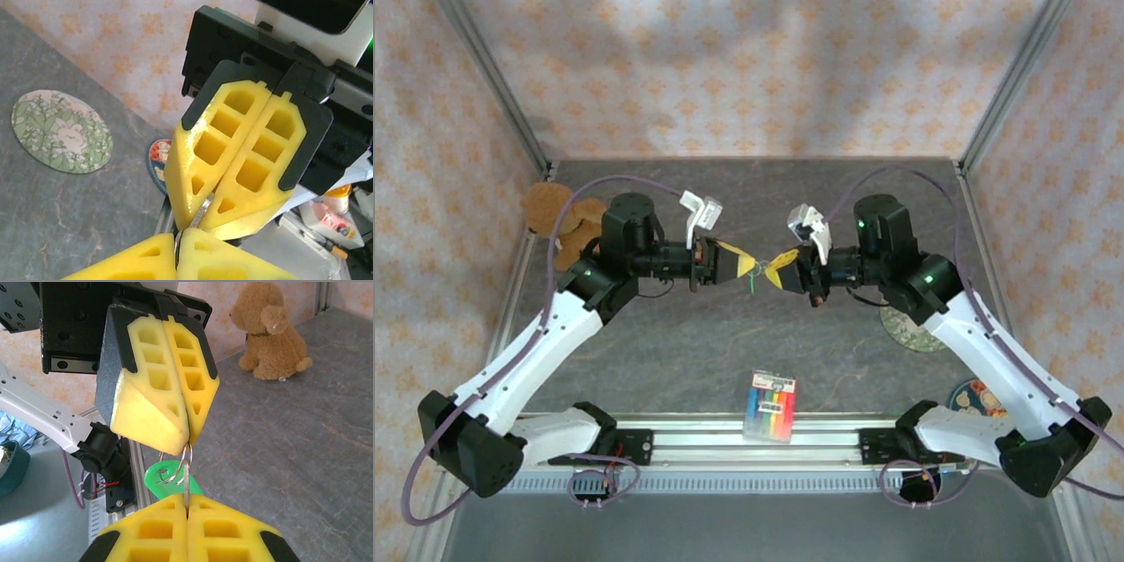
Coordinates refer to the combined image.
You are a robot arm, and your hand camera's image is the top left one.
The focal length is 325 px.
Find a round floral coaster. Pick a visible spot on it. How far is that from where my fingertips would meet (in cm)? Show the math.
Where the fingertips would meet: at (181, 247), depth ≈ 9.4 cm
Round floral coaster: at (63, 131), depth ≈ 55.4 cm
Ahead = object depth - fingertip depth = 55.4 - 9.4 = 46.0 cm
Right of the fingertips ≈ -19.8 cm
Down from the fingertips ≈ -2.8 cm
Distance = √(ahead² + right² + down²) = √(46.0² + (-19.8)² + (-2.8)²) = 50.2 cm
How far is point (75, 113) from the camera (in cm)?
60.1
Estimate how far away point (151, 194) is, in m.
0.602
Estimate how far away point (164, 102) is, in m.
0.789
